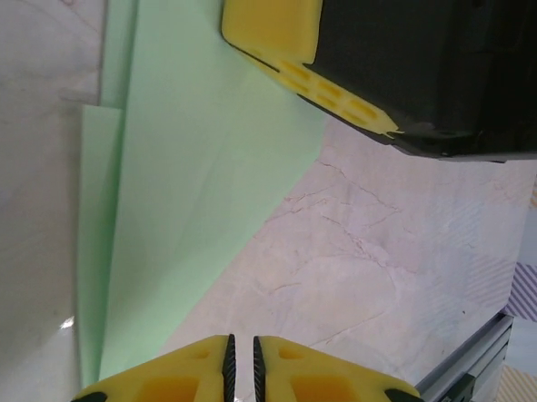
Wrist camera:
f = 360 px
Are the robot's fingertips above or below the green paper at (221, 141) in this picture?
Below.
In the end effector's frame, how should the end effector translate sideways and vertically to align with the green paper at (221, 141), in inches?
Left by 0.3 inches and up by 1.7 inches.
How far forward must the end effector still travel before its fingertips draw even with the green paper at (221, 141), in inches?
2.2 inches.
